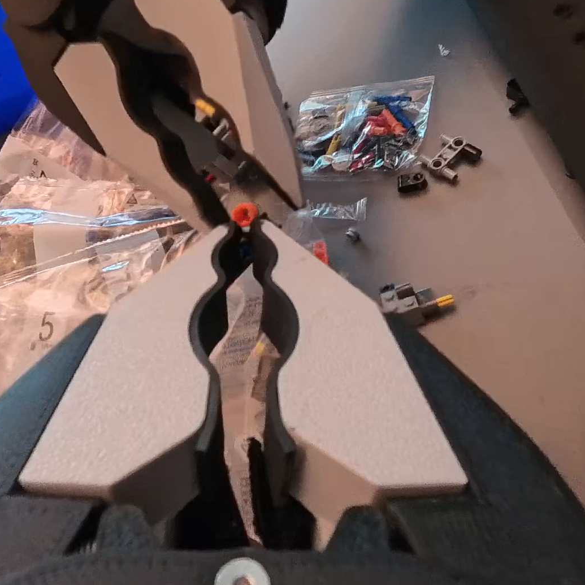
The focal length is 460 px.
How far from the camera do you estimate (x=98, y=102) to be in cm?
16.1

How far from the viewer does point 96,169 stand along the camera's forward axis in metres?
0.363

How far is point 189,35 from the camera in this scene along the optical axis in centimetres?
14.4

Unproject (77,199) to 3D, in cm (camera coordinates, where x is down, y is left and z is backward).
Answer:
(-7.1, 16.3, -32.2)

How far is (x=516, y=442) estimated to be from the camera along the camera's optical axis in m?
0.074

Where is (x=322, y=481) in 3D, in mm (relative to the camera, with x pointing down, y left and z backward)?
(28, -4, -70)

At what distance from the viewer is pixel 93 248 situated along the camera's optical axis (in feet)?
0.862

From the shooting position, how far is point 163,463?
6.6 centimetres

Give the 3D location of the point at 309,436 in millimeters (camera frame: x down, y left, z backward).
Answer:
(22, -2, -71)

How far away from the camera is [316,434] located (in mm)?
72

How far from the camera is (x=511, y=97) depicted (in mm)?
261

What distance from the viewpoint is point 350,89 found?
306 millimetres
